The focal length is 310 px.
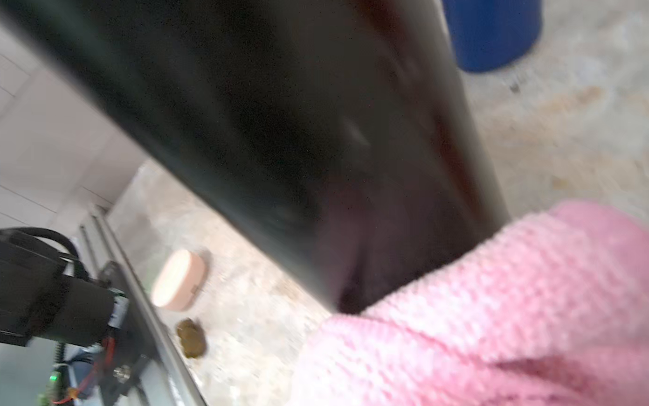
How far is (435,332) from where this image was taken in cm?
5.3

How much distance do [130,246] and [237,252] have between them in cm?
24.0

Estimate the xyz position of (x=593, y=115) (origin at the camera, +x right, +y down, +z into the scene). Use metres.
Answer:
(0.171, -0.050, 0.204)

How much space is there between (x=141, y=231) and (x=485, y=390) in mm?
511

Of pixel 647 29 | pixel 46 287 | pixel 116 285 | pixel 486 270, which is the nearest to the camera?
pixel 486 270

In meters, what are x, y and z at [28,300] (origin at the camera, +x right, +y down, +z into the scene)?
(-0.271, 0.083, 0.283)

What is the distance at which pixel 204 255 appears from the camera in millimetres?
352

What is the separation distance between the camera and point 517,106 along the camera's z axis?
238 mm

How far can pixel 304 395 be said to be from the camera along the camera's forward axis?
0.056 m

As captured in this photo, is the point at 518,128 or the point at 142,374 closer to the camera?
the point at 518,128

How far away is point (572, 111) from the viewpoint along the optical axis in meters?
0.213

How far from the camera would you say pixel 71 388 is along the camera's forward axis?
33.7cm

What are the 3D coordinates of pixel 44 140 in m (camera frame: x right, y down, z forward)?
(-0.461, -0.092, 0.545)

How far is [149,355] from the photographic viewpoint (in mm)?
308

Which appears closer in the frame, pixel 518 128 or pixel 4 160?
pixel 518 128

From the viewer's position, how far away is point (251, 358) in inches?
9.75

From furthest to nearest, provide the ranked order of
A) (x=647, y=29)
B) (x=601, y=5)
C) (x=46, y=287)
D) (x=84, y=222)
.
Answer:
(x=84, y=222), (x=46, y=287), (x=601, y=5), (x=647, y=29)

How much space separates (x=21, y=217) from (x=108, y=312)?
13.85 inches

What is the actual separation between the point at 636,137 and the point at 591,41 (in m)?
0.086

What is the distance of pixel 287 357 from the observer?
9.02 inches

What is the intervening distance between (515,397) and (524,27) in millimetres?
268

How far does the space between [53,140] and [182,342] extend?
472 millimetres
